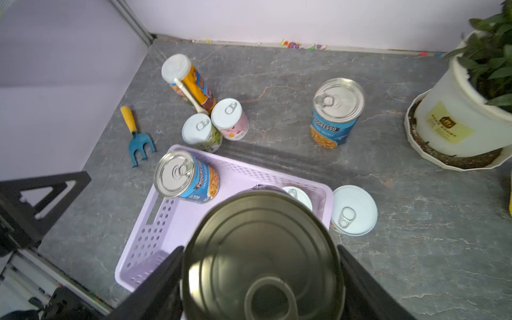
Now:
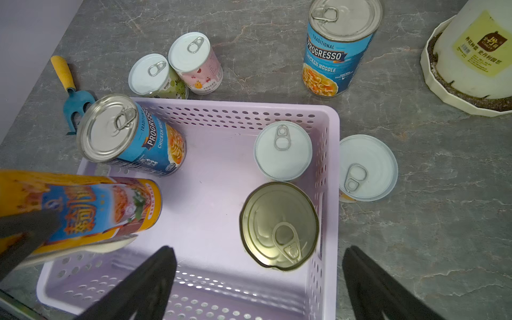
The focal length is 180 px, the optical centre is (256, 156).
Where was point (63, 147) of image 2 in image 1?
[127, 176]
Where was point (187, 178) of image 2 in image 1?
hidden
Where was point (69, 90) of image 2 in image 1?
[133, 133]
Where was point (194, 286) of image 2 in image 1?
hidden
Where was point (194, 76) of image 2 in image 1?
[229, 130]
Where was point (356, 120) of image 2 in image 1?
[352, 168]
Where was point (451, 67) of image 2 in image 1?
[425, 132]
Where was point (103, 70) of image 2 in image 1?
[157, 117]
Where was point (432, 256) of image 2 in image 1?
[410, 282]
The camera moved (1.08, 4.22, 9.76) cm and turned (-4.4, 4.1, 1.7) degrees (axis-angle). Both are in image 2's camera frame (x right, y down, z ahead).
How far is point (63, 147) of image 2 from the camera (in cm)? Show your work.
Same point in image 1: (127, 176)
Lens distortion: small
With the camera's turn undone = (127, 176) rotated by (4.4, -4.1, -1.7) degrees = (108, 167)
Disparity in x = 108 - 63 = 45 px
Pixels from centre = 108 - 256 = -148 px
Depth = (focal length · move right - pixels from centre · move ahead) / disparity = (180 · 1.08 - (-148) · 9.76) / 45 = (194.4 - (-1444.48)) / 45 = 1638.88 / 45 = 36.4 cm
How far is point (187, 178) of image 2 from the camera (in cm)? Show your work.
Same point in image 1: hidden, so can't triangulate
Depth ≈ 30.6 cm
